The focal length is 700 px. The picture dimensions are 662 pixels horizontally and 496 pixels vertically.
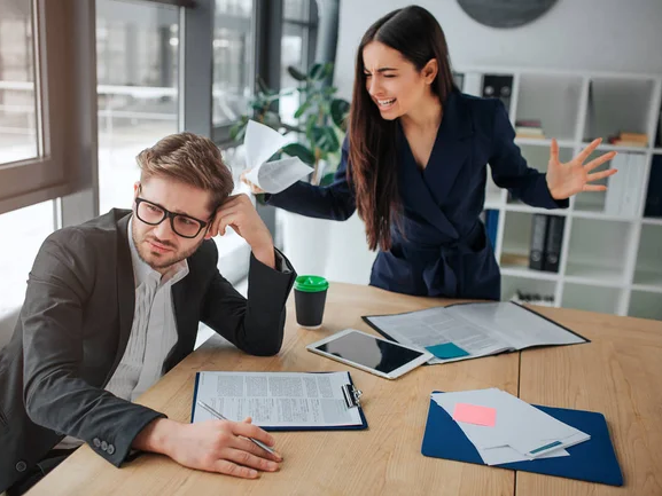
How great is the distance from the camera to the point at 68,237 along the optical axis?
4.64 feet

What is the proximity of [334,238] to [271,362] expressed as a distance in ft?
8.16

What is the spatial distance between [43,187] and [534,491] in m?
1.65

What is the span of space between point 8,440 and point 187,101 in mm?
2211

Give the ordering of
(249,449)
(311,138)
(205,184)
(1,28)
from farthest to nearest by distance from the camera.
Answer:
(311,138), (1,28), (205,184), (249,449)

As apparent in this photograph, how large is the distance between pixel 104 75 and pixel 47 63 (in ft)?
2.75

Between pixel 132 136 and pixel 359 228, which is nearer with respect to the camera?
pixel 132 136

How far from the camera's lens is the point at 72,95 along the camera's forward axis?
2154 millimetres

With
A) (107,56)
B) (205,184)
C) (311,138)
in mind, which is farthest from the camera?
(311,138)

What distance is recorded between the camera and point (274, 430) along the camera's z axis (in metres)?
1.25

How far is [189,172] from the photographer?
145 cm

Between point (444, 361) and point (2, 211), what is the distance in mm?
1256

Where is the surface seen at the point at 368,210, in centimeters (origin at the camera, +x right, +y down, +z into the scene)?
(11, -11, 200)

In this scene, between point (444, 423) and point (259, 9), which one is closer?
point (444, 423)

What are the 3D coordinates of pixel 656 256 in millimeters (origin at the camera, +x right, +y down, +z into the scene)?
(1724, 42, 3684)

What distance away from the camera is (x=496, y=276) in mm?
2116

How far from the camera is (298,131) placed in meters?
3.58

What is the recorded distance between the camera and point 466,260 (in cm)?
208

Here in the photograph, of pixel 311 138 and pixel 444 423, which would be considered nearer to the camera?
pixel 444 423

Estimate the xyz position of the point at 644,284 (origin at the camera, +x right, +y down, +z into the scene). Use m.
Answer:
(1.56, 0.18, 3.47)

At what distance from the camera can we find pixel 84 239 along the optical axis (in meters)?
1.42

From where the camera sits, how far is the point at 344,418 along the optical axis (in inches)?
51.3

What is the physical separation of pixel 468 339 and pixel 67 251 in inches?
37.3
